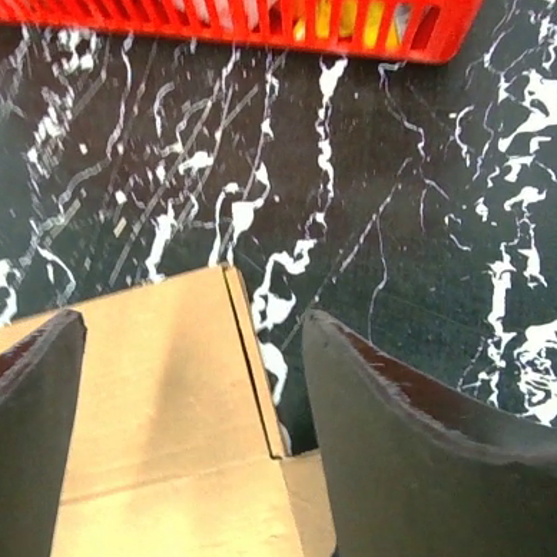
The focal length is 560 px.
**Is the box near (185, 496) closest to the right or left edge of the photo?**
left

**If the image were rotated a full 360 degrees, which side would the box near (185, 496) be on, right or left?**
left

